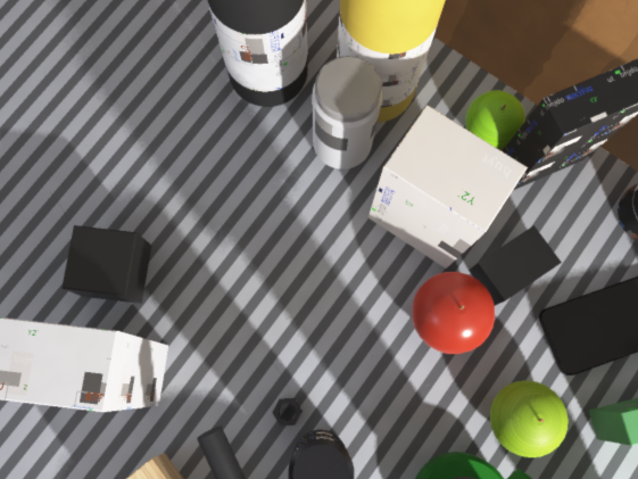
How far is the block seen at (515, 265) away from the box seen at (72, 366) in mm? No need to be exact. Tell me briefly.
=> It's about 415 mm.
Measure how far the jar seen at (345, 110) and the cube seen at (107, 264) are from each other. Give it in mm. No need to be exact. Tell me briefly.
=> About 267 mm apart.
Can you tell how far the jar seen at (345, 110) is from the camera in mm? No need to be exact. Tell me briefly.
=> Approximately 592 mm.
Checking: how far is the point at (331, 131) from my camera right now in mm? No need to be exact. Tell me briefly.
=> Somewhere near 627 mm.
The block seen at (515, 265) — depth in mm? No need to be exact. Tell me briefly.
=> Approximately 664 mm.
Estimate depth: the box seen at (72, 366). Give it in mm. No need to be exact. Tell me briefly.
=> Roughly 505 mm from the viewpoint.
